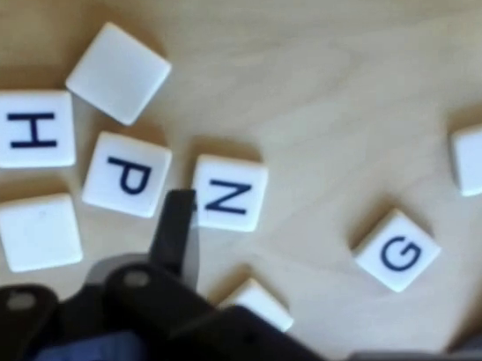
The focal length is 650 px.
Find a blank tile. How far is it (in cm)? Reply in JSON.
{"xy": [35, 221], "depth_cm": 16.4}
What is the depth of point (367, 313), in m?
0.191
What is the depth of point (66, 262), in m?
0.171
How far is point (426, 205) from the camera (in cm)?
18.2
